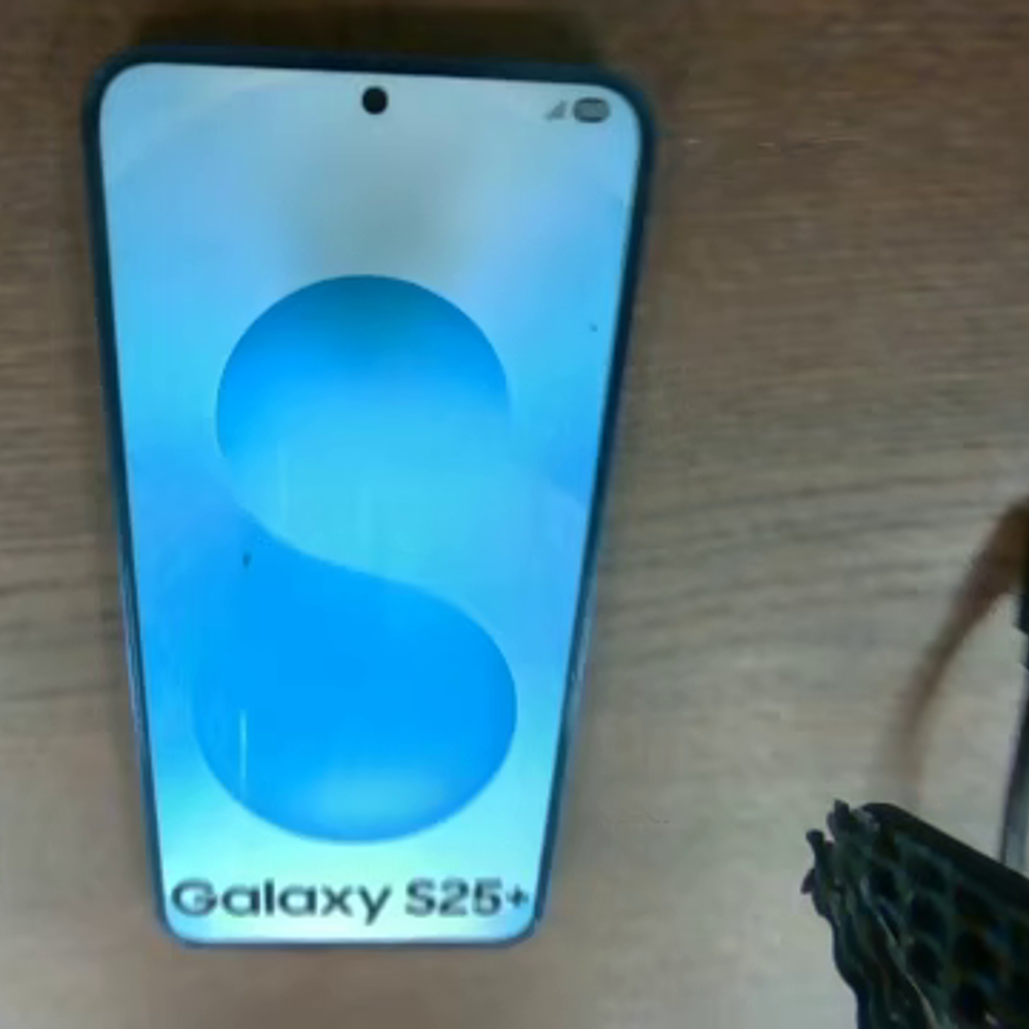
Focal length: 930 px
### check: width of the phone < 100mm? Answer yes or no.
Yes.

